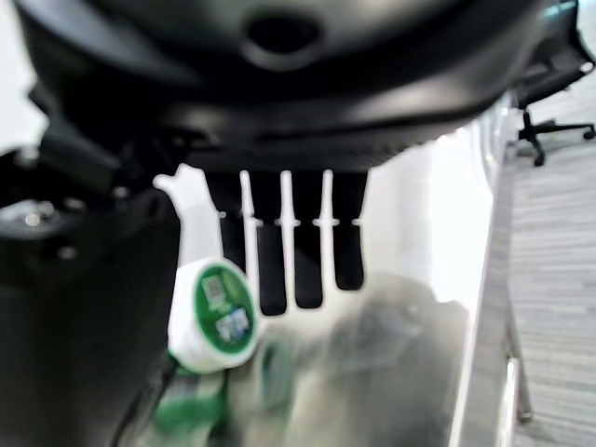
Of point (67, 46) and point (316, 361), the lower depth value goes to point (67, 46).
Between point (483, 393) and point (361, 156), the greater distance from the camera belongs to point (483, 393).
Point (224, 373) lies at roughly 12.9 centimeters from the camera.
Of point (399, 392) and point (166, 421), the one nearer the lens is point (399, 392).
